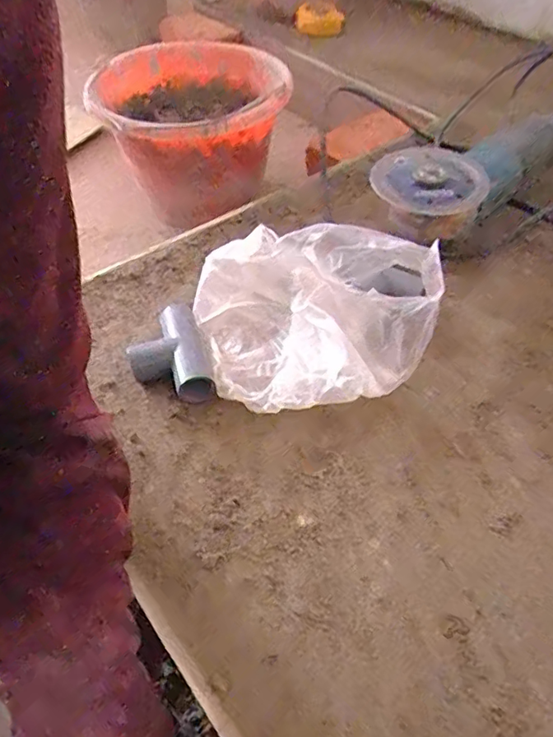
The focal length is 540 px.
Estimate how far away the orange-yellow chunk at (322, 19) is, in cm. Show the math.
Edge pixels: (293, 18), (345, 18)
Real size ≈ 7.9 cm
Size in pixels = 345 − 293 = 52 px
Depth = focal length × real size / size in pixels = 540 × 7.9 / 52 = 82.0 cm
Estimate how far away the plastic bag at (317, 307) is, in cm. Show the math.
Edge pixels: (193, 312), (439, 312)
Real size ≈ 18.9 cm
Size in pixels = 439 − 193 = 246 px
Depth = focal length × real size / size in pixels = 540 × 18.9 / 246 = 41.5 cm
